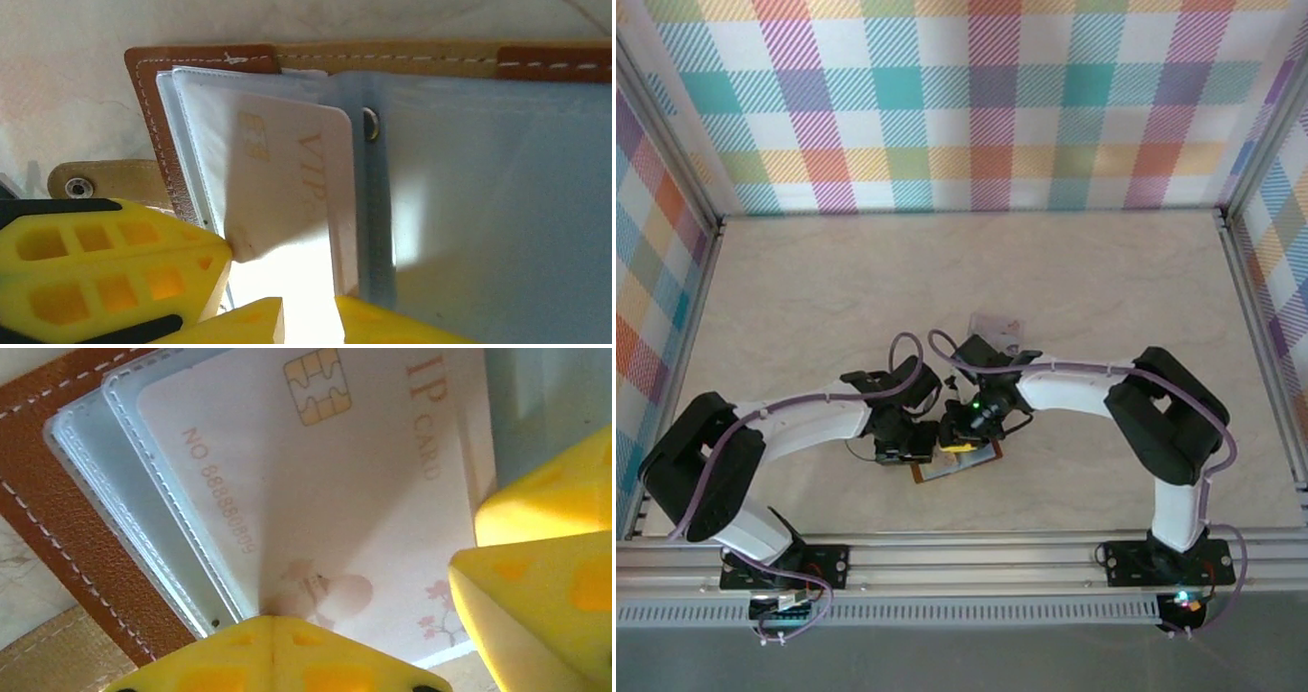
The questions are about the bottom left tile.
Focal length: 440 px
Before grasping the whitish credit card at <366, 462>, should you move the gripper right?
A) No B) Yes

B) Yes

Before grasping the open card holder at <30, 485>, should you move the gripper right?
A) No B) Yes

A) No

